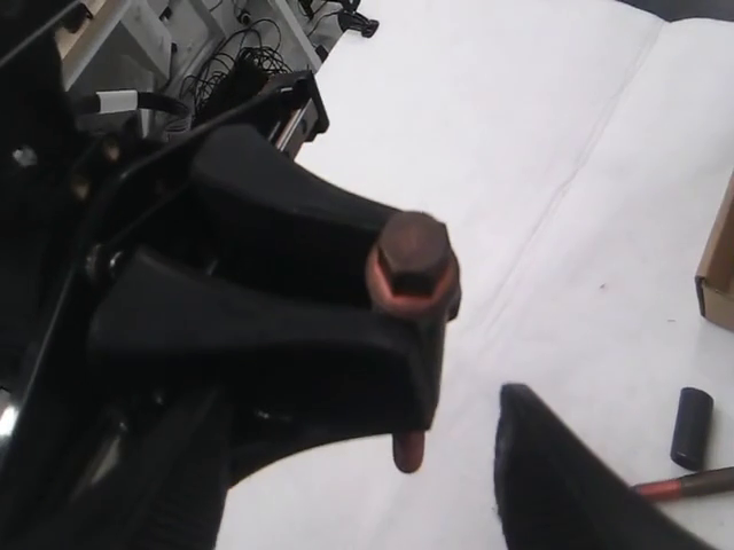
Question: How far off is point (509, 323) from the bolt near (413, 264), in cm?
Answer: About 30.3 centimeters.

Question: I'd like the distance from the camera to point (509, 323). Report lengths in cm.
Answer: About 39.0 centimeters.

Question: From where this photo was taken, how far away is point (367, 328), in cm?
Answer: It's about 10.4 centimeters away.

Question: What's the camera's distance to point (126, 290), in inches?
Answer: It's about 4.6 inches away.

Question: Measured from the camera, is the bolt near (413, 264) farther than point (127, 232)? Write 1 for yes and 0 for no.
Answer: 0

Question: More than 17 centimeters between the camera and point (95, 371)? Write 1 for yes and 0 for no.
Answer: 0

